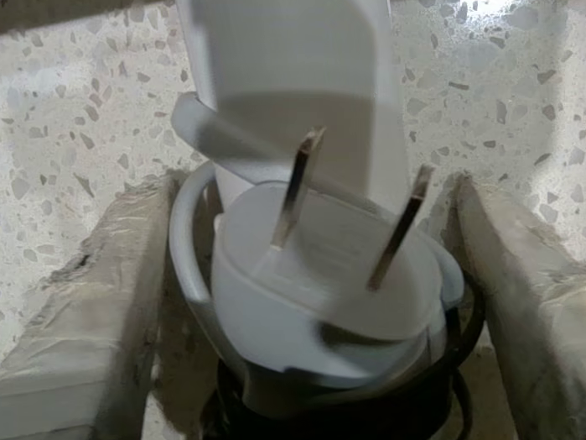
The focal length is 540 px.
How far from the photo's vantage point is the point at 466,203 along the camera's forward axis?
0.430ft

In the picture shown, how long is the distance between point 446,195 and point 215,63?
70mm

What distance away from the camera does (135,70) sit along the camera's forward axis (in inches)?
5.54

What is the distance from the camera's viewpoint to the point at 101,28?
0.138m

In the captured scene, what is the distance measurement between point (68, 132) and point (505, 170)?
0.116 metres

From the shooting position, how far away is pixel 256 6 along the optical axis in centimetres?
9.8

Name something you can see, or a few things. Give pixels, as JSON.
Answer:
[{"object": "white plug", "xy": [320, 284]}]

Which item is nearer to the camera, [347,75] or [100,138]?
[347,75]

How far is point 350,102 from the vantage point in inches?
3.90

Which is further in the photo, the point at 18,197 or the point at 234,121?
the point at 18,197

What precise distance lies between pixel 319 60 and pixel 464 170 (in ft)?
0.200

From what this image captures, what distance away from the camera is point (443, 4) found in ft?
0.434

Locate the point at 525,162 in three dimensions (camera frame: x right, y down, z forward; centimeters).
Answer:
(5.9, -1.5, 14.1)

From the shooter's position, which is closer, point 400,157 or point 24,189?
point 400,157

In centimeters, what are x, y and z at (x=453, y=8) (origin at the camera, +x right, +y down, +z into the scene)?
(3.8, -5.1, 13.2)

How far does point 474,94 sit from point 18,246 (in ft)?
0.433

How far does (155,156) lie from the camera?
0.479 ft

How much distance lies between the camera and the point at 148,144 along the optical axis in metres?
0.145
